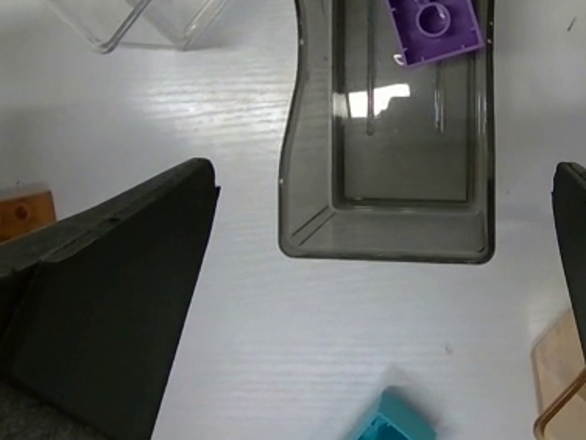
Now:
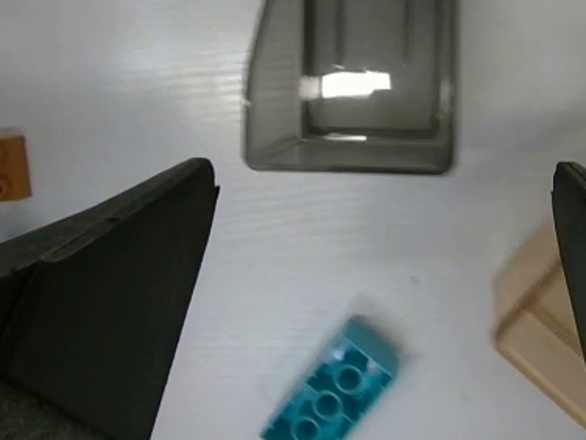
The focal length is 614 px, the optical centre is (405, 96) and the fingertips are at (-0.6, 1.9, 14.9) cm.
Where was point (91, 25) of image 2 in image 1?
[123, 96]
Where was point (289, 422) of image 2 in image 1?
out of view
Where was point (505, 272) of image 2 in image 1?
[544, 341]
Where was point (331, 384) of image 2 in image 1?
out of view
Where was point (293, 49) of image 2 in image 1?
[325, 123]
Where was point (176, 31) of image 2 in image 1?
[209, 101]
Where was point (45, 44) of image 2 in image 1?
[78, 113]
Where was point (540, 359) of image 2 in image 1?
out of view
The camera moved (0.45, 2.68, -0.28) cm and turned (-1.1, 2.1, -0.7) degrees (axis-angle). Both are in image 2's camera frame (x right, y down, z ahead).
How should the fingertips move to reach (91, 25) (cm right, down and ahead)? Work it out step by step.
Same point in image 1: (123, 96)
Lens distortion: small
Without the rotation = (123, 96) rotated by (1.1, -2.1, 0.7) degrees = (95, 80)
Shift in y = 80 - 25 = 55 px
Pixels from centre = 80 - 96 = -16 px
Depth = (focal length · move down - pixels from centre · move ahead) / shift = (614 · 2.68 - (-16) · (-0.28)) / 55 = (1645.52 - 4.48) / 55 = 1641.04 / 55 = 29.8 cm
Right of the camera ≈ -15.4 cm
Down from the camera ≈ -3.5 cm
Offset = (right, down, depth) - fingertips = (-15.4, -3.5, 29.8) - (-0.6, 1.9, 14.9) = (-14.8, -5.4, 14.9) cm
Between the fingers? no
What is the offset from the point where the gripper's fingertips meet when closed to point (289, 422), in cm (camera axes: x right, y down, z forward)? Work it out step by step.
Same point in image 1: out of view, so can't triangulate
Depth ≈ 27.9 cm
Right of the camera = (x - centre x) · depth / focal length = (289 - 405) · 27.9 / 614 = -5.3 cm
Down from the camera = (y - centre y) · depth / focal length = (422 - 96) · 27.9 / 614 = 14.8 cm
Offset = (right, down, depth) - fingertips = (-5.3, 14.8, 27.9) - (-0.6, 1.9, 14.9) = (-4.7, 12.9, 13.0) cm
Between the fingers? no
